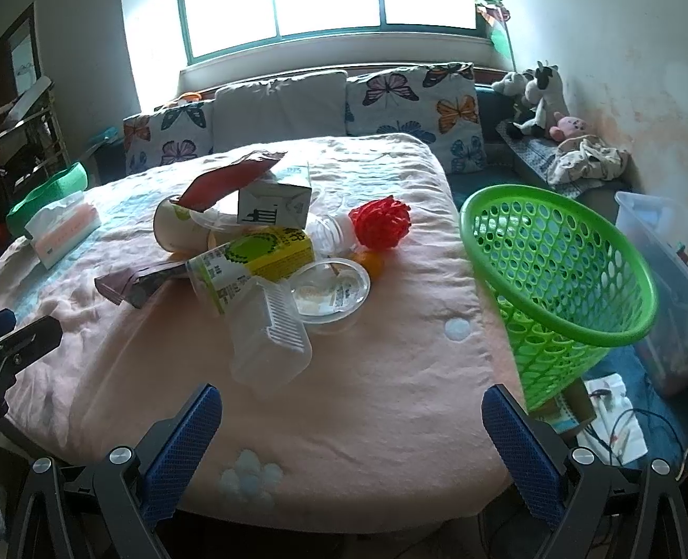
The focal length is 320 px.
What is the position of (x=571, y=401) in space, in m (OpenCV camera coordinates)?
(0.361, 0.189, 0.394)

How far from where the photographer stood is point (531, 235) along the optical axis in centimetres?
42.6

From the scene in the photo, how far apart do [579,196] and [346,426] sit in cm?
98.9

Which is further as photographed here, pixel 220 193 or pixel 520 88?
pixel 520 88

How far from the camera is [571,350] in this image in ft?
0.812

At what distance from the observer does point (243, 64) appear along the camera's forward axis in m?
1.695

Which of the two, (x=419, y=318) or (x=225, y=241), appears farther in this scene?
(x=225, y=241)

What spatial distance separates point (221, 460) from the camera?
177 millimetres

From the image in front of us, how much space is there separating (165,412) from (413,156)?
532mm

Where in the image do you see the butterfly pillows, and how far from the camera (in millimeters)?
[412, 99], 1122 millimeters

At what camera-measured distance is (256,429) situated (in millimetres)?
194

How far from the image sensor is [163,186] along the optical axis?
1.949 ft

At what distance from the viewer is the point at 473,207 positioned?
352mm

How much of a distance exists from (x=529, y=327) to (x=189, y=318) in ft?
1.035

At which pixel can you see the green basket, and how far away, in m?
(559, 283), 0.430 m

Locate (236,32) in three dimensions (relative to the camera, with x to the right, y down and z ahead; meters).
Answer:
(-0.747, -1.712, 1.660)

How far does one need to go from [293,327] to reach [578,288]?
1.428 feet

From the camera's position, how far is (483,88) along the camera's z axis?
1.173 metres

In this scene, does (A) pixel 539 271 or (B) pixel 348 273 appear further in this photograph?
(A) pixel 539 271
